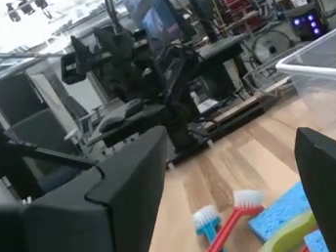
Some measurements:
left/right distance from the fingertips to the sponges at <284, 213>
(in centimeters) Answer in JSON. Use signs: + is right.
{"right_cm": 9.3}
how much up/down does the arm need to go, in the gripper frame, to face the sponges at <284, 213> straight on
(in centimeters) Answer in JSON. Use signs: + is up.
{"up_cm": -23.2}
